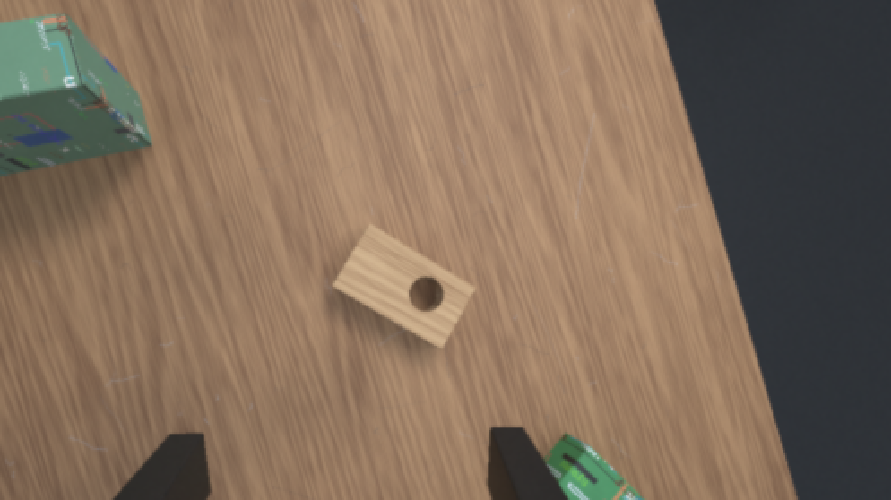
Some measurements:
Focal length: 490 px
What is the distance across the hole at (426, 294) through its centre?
Approximately 2.1 cm
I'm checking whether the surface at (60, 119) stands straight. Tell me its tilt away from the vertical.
Approximately 0 degrees
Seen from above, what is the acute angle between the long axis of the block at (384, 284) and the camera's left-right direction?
Approximately 30 degrees
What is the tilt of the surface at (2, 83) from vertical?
Approximately 90 degrees
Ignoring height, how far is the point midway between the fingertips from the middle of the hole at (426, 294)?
Approximately 6.8 cm
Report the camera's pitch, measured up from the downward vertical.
Approximately 15 degrees
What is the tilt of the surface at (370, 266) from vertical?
Approximately 90 degrees
